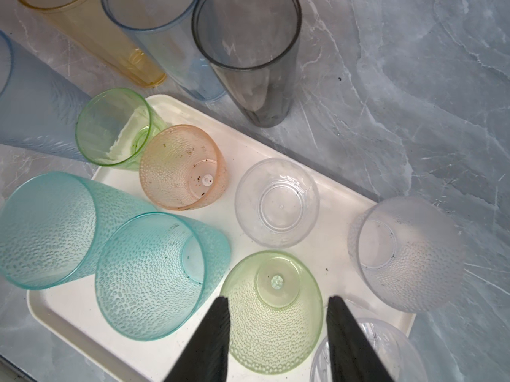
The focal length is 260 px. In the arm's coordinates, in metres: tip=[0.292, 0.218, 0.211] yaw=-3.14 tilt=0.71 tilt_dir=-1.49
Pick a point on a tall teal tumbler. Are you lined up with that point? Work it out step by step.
Tall teal tumbler: at (59, 217)
Going straight down, the gripper lands at: (288, 270)
Gap right in the picture ~ -0.169 m
Gap up in the picture ~ 0.035 m
Picture right, in the arm's axes = (cos(yaw), sin(yaw)) = (cos(-3.14), sin(-3.14)) = (-1.000, -0.002)
Picture up, in the arm's axes = (-sin(yaw), cos(yaw)) = (0.002, -1.000)
Move = gap right * picture right + gap up * picture up = -0.169 * (-1.000, -0.002) + 0.035 * (0.002, -1.000) = (0.169, -0.035) m
New position = tip + move = (0.292, 0.218) + (0.169, -0.035) = (0.461, 0.183) m
Length of the move = sqrt(0.169**2 + (-0.035)**2) = 0.173 m
Lined up (within 0.02 m)? 0.173 >= 0.02, so no
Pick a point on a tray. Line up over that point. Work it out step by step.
Tray: at (64, 308)
Going straight down, the gripper lands at: (288, 270)
Gap right in the picture ~ -0.251 m
Gap up in the picture ~ -0.052 m
Picture right, in the arm's axes = (cos(yaw), sin(yaw)) = (cos(-3.14), sin(-3.14)) = (-1.000, -0.002)
Picture up, in the arm's axes = (-sin(yaw), cos(yaw)) = (0.002, -1.000)
Move = gap right * picture right + gap up * picture up = -0.251 * (-1.000, -0.002) + (-0.052) * (0.002, -1.000) = (0.251, 0.053) m
New position = tip + move = (0.292, 0.218) + (0.251, 0.053) = (0.543, 0.271) m
Length of the move = sqrt(0.251**2 + 0.053**2) = 0.257 m
Lined up to begin with (within 0.02 m)? 0.257 >= 0.02, so no
